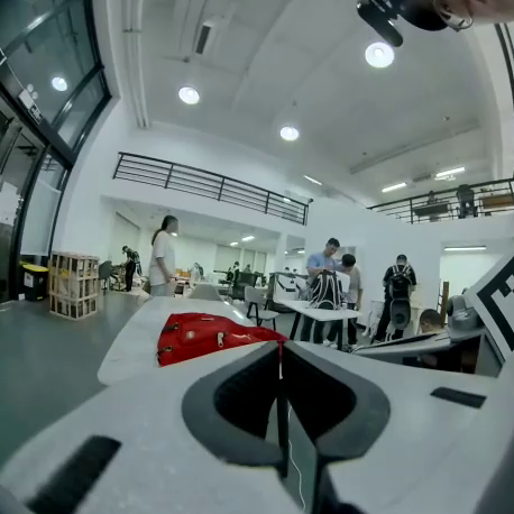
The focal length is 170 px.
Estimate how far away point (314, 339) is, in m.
2.263
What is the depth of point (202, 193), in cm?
435.3
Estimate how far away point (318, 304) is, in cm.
170.4
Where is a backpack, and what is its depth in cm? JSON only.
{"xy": [327, 291], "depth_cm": 169.9}
